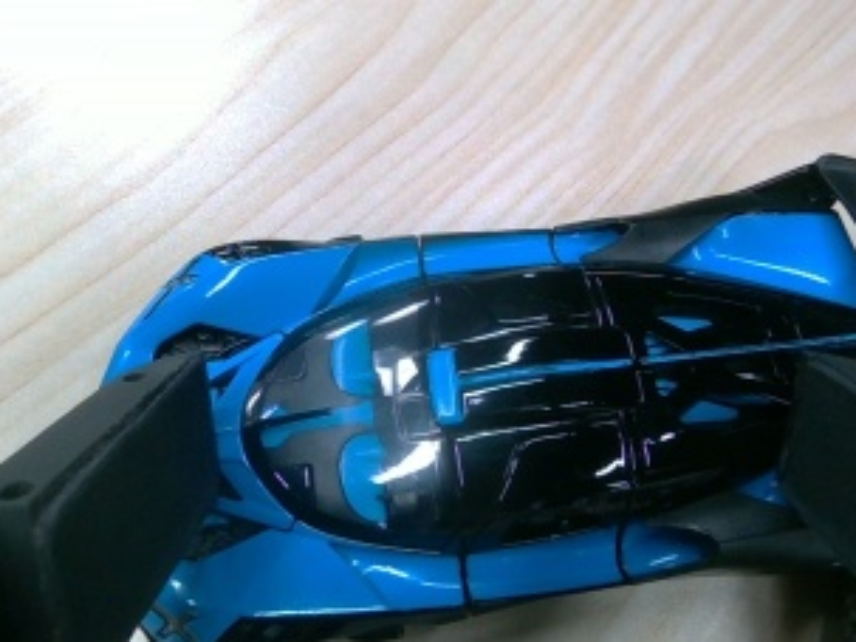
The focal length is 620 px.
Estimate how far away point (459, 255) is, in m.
0.107
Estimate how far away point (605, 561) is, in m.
0.093
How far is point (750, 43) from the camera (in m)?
0.168
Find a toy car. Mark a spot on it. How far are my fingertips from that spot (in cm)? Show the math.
Where the fingertips would meet: pixel (487, 380), depth ≈ 11.4 cm
Toy car: pixel (504, 397), depth ≈ 9.3 cm
Ahead = object depth - fingertip depth = 9.3 - 11.4 = -2.1 cm
Right of the fingertips ≈ 0.1 cm
Down from the fingertips ≈ 0.1 cm
Straight-line distance = sqrt(ahead^2 + right^2 + down^2) = sqrt((-2.1)^2 + 0.1^2 + 0.1^2) = 2.1 cm
